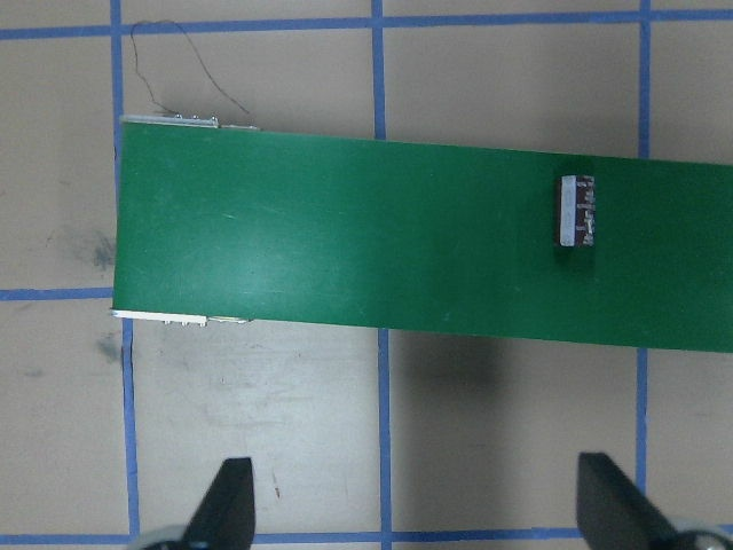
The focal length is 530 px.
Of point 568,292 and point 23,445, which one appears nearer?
point 568,292

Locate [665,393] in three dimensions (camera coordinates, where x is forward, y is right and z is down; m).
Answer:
(0.499, 0.278, 0.113)

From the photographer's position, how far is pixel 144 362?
503 mm

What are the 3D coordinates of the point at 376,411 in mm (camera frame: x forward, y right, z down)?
(502, 4, 131)

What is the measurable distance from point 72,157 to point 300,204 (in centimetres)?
24.2

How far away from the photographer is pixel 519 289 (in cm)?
42.3

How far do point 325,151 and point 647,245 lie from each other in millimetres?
268

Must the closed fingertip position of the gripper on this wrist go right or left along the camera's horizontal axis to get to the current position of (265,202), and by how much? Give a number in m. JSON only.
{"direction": "left", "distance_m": 0.097}

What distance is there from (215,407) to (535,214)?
13.33 inches

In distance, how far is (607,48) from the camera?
1.601 feet

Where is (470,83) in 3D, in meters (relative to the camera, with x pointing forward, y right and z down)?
(0.490, 0.091, -0.177)

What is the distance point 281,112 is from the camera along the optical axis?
1.618 ft

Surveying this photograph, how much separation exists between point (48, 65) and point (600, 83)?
0.52 m

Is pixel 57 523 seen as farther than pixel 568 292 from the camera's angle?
Yes

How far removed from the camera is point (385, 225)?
0.42 metres

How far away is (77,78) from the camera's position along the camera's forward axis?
1.622ft

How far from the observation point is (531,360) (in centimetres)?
49.9

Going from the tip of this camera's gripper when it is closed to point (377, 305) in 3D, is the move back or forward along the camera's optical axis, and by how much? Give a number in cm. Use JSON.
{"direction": "forward", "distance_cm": 26.3}

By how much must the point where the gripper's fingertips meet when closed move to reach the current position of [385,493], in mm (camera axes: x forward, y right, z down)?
(344, 1, 150)

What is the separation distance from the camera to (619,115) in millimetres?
490

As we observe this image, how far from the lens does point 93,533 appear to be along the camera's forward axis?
1.671 feet

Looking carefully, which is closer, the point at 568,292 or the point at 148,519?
the point at 568,292

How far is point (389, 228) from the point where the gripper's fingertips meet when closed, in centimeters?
28.0

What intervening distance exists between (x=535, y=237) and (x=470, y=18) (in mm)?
219

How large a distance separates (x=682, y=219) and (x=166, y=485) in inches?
20.27
